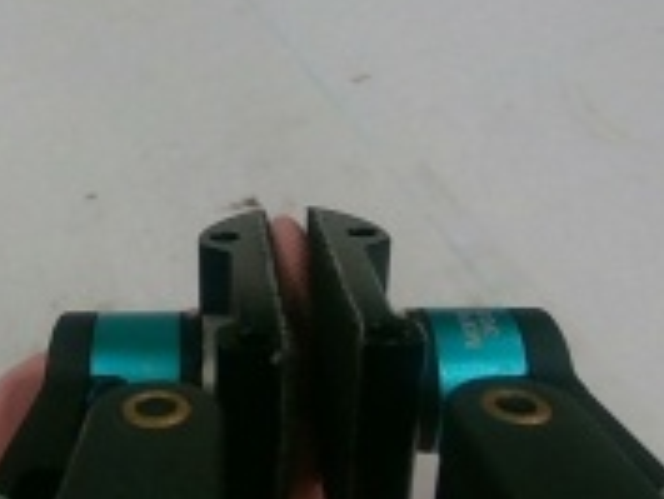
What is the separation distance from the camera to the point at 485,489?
0.068 metres

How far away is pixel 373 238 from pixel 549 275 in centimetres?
11.0

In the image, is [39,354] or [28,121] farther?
[28,121]

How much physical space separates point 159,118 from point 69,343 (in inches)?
6.26

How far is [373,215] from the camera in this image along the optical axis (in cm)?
22.1

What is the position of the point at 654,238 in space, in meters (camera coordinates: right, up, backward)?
(0.080, 0.002, -0.222)

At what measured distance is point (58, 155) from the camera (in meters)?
0.229

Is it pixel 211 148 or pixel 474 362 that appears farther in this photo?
pixel 211 148

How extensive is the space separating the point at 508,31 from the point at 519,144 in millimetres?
47

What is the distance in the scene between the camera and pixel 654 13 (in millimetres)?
273

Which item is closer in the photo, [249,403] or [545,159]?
[249,403]

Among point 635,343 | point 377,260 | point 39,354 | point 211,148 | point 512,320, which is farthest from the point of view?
point 211,148

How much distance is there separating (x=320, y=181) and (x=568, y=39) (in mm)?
95

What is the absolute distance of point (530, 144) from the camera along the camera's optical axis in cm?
23.9

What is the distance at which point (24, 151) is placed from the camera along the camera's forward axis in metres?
0.229

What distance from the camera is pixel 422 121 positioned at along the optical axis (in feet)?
0.795

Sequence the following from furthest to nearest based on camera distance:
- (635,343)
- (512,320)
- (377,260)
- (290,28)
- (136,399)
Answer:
(290,28) → (635,343) → (377,260) → (512,320) → (136,399)

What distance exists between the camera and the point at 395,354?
0.086 metres

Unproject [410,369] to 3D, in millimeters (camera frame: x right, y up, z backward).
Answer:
(8, -13, -87)

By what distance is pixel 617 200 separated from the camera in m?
0.228

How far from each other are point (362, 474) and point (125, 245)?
0.449 ft

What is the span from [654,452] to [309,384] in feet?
0.363

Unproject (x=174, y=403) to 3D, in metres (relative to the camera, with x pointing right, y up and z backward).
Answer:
(-0.014, -0.014, -0.073)
